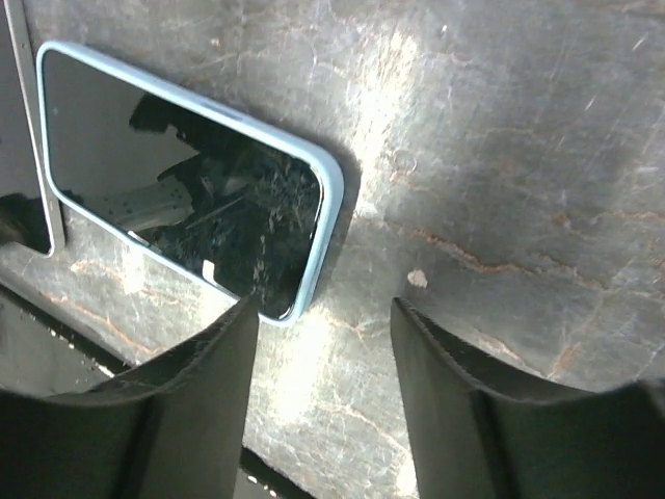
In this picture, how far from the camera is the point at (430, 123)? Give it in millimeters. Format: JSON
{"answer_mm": 124}
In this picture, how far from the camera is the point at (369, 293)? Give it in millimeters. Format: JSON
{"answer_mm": 156}
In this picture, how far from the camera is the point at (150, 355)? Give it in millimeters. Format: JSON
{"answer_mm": 243}
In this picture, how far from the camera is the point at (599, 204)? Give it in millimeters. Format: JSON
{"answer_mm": 111}
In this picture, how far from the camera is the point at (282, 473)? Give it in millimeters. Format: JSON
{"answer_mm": 226}
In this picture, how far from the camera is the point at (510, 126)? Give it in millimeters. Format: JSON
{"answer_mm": 114}
